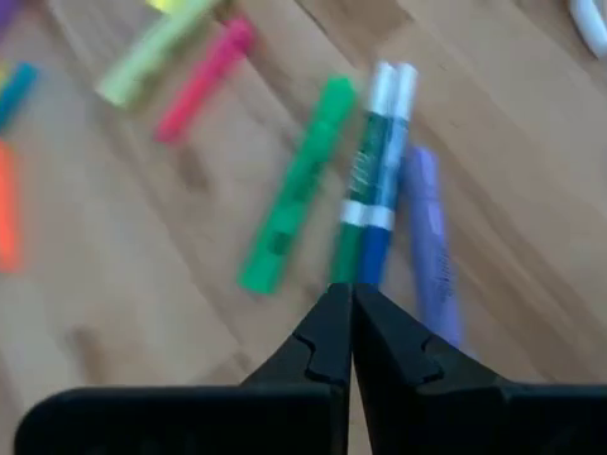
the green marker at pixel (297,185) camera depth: 20.5 centimetres
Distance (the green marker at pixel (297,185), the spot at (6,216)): 18.7 centimetres
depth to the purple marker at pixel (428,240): 18.6 centimetres
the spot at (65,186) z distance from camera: 25.4 centimetres
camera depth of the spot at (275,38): 24.2 centimetres
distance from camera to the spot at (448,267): 18.6 centimetres
